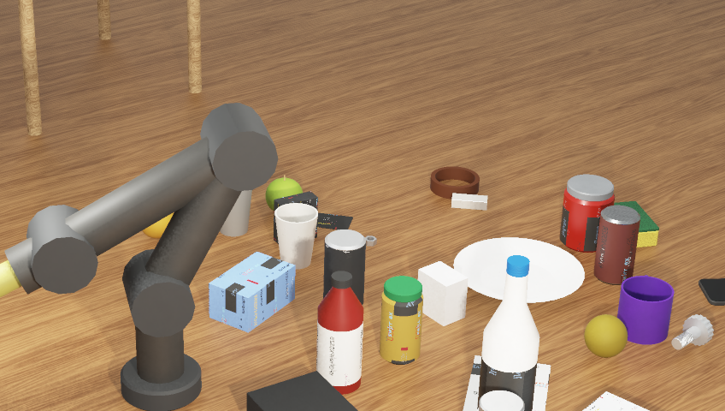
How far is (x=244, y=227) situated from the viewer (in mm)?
2622

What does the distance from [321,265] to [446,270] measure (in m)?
0.252

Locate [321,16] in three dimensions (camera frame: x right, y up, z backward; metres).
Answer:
(-0.101, 0.459, -3.626)

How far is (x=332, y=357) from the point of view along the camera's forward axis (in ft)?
7.132

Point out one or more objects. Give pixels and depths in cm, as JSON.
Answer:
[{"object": "can", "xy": [345, 258], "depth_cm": 235.6}]

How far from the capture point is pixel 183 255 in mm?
2066

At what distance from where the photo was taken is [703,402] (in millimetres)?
2215

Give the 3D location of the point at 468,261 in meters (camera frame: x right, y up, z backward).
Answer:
(0.180, -0.095, -2.539)

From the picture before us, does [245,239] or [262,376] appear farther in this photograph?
[245,239]

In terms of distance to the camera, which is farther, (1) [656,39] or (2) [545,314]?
(1) [656,39]

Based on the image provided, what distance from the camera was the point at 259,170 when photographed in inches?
79.54

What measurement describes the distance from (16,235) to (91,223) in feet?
1.990

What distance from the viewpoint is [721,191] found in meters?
2.847

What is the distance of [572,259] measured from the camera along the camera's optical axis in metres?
2.541

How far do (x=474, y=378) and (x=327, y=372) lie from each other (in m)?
0.225

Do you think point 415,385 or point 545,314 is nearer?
point 415,385

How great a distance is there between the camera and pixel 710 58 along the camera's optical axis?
346.3 centimetres

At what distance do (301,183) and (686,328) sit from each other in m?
0.814
